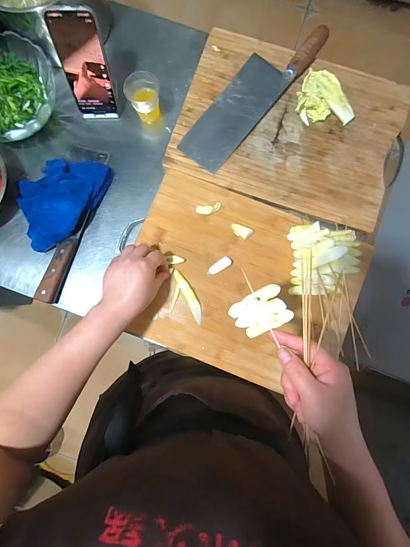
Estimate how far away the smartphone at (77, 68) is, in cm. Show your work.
Opposite edges: (64, 6), (105, 118)
True size parallel to the image plane ≈ 20.0 cm
Apparent size = √((105 − 64)² + (118 − 6)²) = 119 px
Focal length ≈ 290 px
Distance = focal length × true size / apparent size = 290 × 20.0 / 119 = 48.7 cm
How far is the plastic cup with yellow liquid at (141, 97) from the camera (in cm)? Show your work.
Opposite edges: (144, 71), (144, 122)
True size parallel to the image plane ≈ 9.3 cm
Apparent size = 122 − 71 = 51 px
Distance = focal length × true size / apparent size = 290 × 9.3 / 51 = 52.9 cm
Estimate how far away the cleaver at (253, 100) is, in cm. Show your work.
Opposite edges: (322, 25), (198, 165)
True size parallel to the image plane ≈ 33.7 cm
Apparent size = √((322 − 198)² + (165 − 25)²) = 187 px
Distance = focal length × true size / apparent size = 290 × 33.7 / 187 = 52.3 cm
